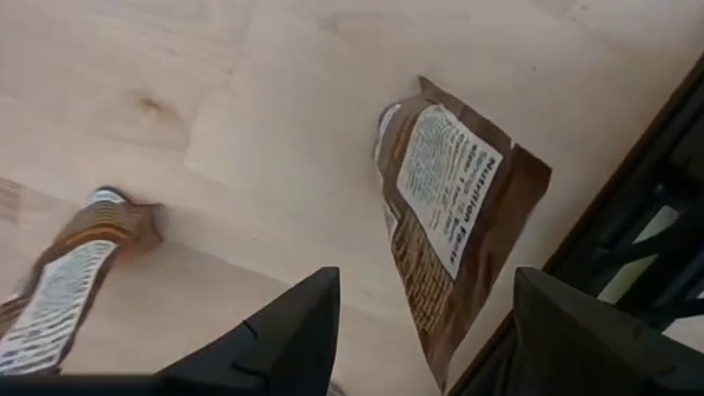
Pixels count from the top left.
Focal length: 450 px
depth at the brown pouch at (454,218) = 0.129m.
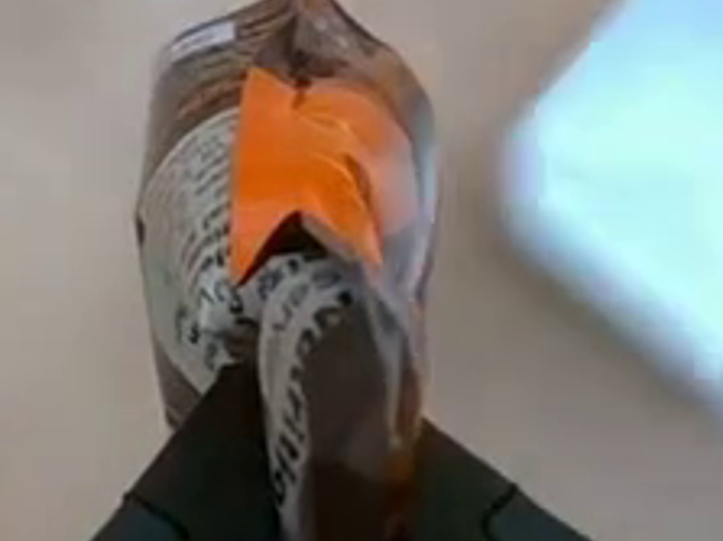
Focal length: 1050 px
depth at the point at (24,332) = 0.319m.
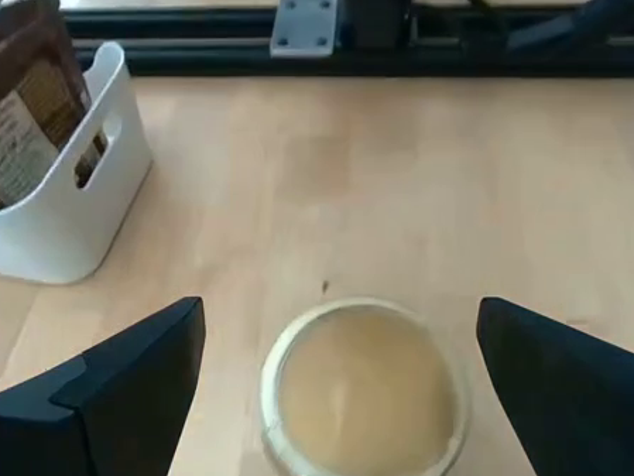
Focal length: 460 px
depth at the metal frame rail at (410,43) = 0.367m.
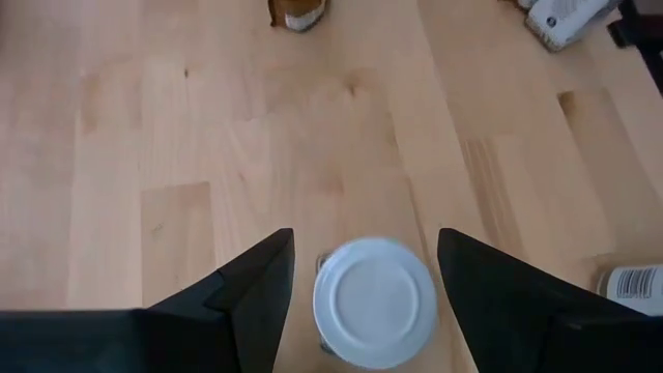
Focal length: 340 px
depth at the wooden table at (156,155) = 0.241m.
